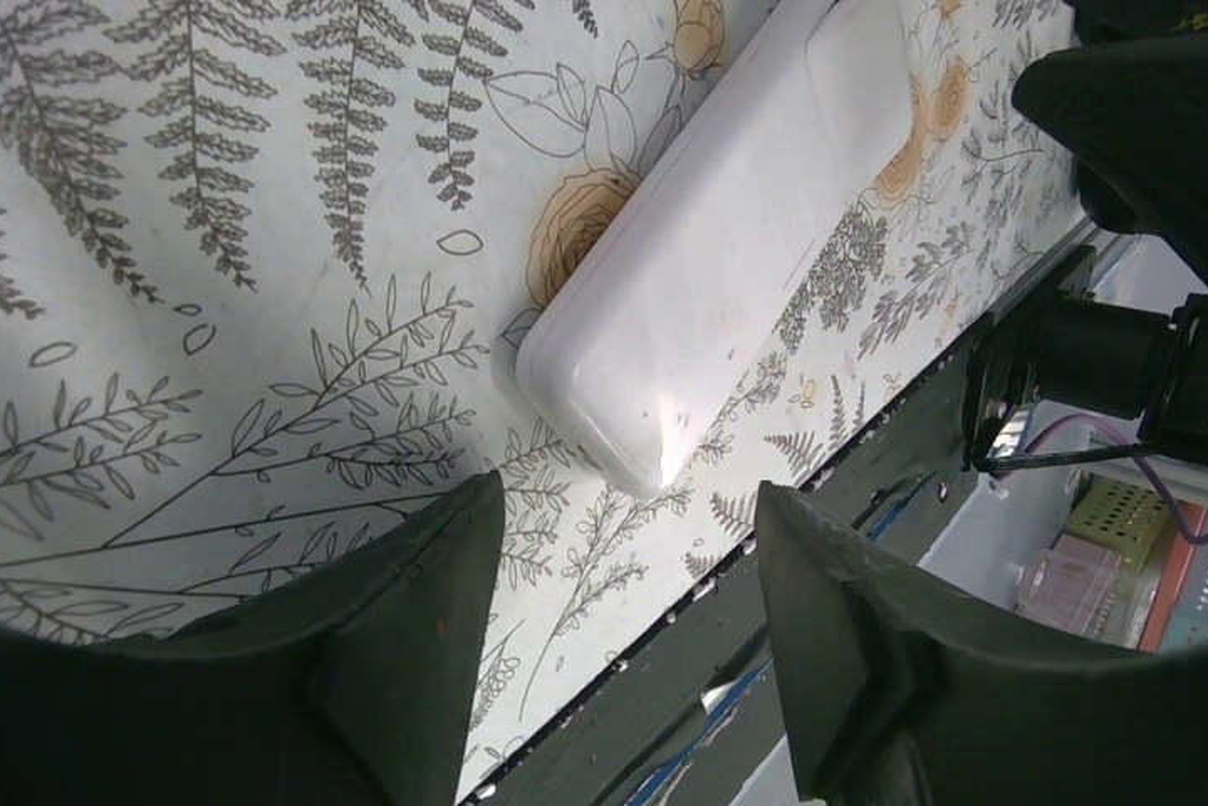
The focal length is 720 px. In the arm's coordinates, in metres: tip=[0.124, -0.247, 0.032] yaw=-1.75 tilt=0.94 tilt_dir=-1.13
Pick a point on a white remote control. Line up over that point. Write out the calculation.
White remote control: at (655, 326)
Spot straight below the gripper: (550, 465)
Offset right in the image ≈ 0.013 m
Offset up in the image ≈ 0.034 m
Image right, in the arm's axes = (cos(yaw), sin(yaw)) = (cos(-1.75), sin(-1.75)) = (-0.178, -0.984)
Image up, in the arm's axes = (-sin(yaw), cos(yaw)) = (0.984, -0.178)
Move = offset right * image right + offset up * image up = 0.013 * (-0.178, -0.984) + 0.034 * (0.984, -0.178) = (0.031, -0.019) m
New position = tip + move = (0.124, -0.247) + (0.031, -0.019) = (0.155, -0.266) m
Distance to move = sqrt(0.031^2 + (-0.019)^2) = 0.036 m
Lined up already (within 0.02 m)? 0.036 >= 0.02, so no
